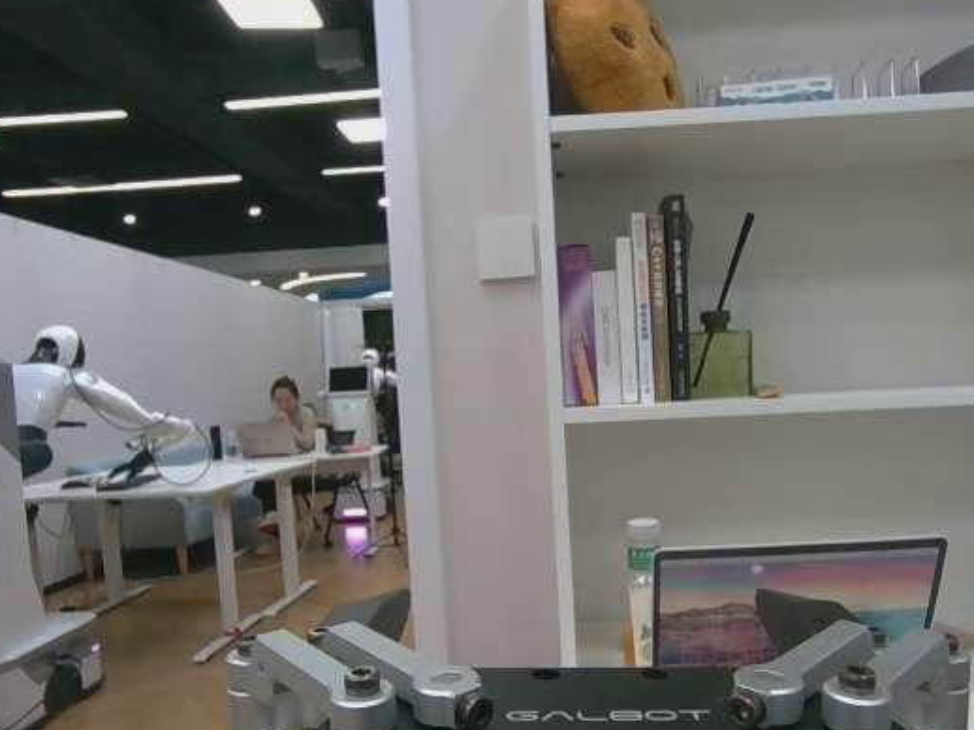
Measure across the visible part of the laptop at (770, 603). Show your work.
True size ≈ 29.3 cm
Edge pixels: (654, 609), (934, 596)
Size in the image = √((934 - 654)² + (609 - 596)²) = 280 px
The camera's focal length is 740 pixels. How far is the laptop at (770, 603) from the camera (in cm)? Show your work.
Depth = focal length × true size / size in the image = 740 × 29.3 / 280 = 77.4 cm
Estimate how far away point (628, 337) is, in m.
0.94
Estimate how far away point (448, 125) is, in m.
1.12
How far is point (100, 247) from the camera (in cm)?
440.6
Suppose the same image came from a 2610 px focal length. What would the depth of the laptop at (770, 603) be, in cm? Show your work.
Depth = focal length × true size / size in the image = 2610 × 29.3 / 280 = 273.1 cm
